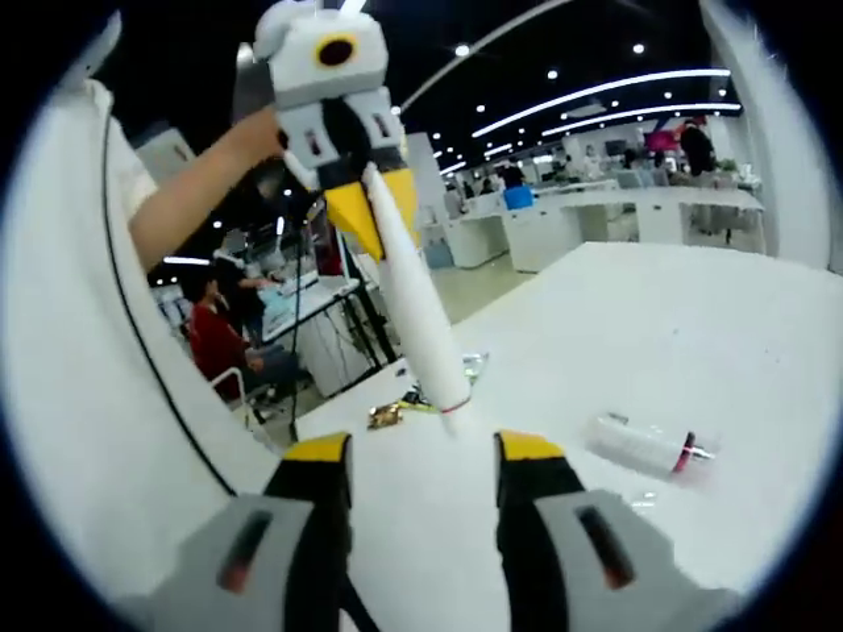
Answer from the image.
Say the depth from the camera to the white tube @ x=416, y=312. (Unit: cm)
15.2 centimetres.
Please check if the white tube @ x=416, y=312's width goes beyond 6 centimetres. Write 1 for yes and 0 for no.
0
